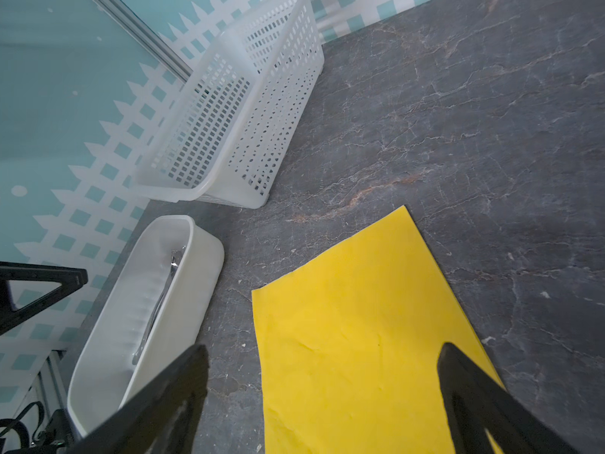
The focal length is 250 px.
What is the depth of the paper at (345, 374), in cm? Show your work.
True span ~ 19.8 cm
Opposite edges: (264, 420), (461, 310)
Span in pixels = sqrt((461 - 264)**2 + (420 - 310)**2) = 226 px
Depth = focal length * true span / span in pixels = 250 * 19.8 / 226 = 21.9 cm
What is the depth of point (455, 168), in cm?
24.0
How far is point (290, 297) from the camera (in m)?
0.278
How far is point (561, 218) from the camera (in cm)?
18.2
